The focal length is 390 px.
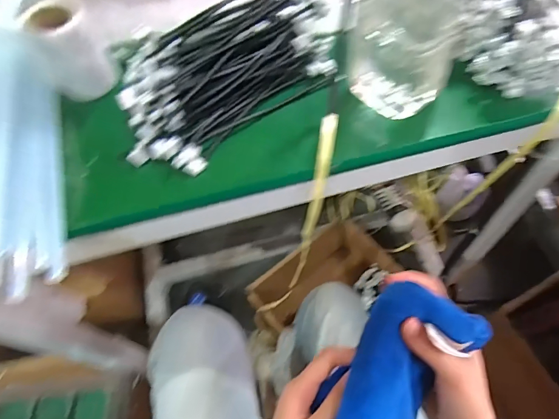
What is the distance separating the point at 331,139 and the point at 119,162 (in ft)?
0.704

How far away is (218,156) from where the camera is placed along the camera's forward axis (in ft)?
1.309

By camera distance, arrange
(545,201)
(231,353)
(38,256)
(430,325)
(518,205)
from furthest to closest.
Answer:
(545,201) → (518,205) → (231,353) → (38,256) → (430,325)

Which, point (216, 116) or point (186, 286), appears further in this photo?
point (186, 286)

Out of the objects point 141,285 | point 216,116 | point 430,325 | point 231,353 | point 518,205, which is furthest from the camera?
point 141,285

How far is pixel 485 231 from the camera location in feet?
2.224

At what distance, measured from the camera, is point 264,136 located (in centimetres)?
40.8

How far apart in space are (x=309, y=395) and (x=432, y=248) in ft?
2.786

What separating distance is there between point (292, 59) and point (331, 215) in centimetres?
81.6

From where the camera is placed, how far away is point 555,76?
0.371 meters

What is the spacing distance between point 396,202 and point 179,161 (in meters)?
0.799

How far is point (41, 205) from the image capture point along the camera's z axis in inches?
15.46

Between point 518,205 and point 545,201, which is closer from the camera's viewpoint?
point 518,205

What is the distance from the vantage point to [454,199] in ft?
3.653

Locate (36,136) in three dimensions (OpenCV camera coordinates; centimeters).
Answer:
(-23.8, -7.0, 43.6)

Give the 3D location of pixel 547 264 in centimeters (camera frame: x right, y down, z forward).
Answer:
(75.0, 15.2, 97.7)

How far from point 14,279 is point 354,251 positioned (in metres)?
0.839

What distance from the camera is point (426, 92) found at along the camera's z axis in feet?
1.306

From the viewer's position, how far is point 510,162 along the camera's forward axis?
1.533ft

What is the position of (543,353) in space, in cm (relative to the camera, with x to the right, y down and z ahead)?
(66.0, 36.0, 86.0)

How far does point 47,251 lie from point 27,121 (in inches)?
6.12

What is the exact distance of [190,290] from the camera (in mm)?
1179

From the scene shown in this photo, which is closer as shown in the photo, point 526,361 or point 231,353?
point 231,353
